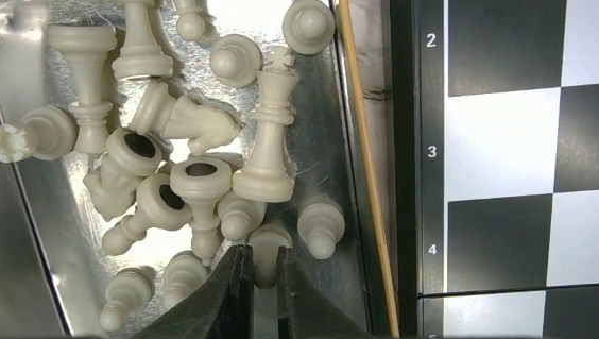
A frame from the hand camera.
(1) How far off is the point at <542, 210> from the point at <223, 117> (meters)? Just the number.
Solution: 0.102
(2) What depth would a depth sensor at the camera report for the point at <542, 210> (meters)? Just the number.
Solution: 0.143
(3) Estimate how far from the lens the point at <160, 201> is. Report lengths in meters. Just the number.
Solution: 0.143
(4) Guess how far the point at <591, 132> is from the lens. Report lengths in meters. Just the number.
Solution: 0.137
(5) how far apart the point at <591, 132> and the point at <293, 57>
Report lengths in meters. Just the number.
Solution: 0.090
